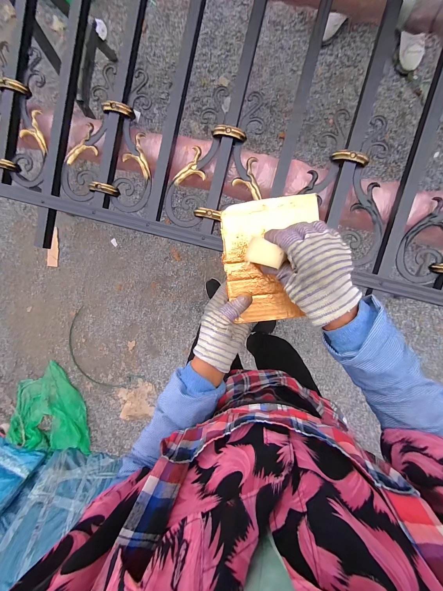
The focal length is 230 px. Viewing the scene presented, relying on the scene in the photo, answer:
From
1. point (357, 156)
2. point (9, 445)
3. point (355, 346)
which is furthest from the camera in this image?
point (9, 445)

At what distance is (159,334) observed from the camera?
122.8 centimetres

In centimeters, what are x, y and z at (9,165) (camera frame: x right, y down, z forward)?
(-52.0, -31.9, 55.8)

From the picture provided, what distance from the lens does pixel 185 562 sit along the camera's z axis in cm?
11.6

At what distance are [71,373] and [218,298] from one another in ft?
4.447

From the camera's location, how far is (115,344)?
125.4 centimetres

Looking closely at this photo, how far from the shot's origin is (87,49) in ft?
3.035

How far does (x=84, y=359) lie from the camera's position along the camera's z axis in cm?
129.9

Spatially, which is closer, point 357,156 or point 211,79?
point 357,156

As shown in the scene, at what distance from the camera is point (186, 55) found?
500mm

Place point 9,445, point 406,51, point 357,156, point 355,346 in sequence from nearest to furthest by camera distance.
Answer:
point 355,346 < point 357,156 < point 406,51 < point 9,445

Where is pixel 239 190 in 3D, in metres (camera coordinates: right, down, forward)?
(0.042, -0.250, 0.539)

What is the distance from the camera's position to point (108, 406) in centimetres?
130.0

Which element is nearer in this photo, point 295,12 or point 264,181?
point 264,181

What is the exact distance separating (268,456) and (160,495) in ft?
0.317

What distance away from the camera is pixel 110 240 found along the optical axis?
3.962ft

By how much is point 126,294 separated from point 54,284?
1.453 feet

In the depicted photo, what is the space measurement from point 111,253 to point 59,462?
3.894 feet

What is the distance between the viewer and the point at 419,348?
108.1 cm

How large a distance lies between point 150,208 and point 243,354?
2.901ft

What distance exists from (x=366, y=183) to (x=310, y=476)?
558mm

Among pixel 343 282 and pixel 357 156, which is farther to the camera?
pixel 357 156

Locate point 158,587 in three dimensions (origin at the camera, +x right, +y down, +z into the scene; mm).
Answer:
(-30, 137, 107)
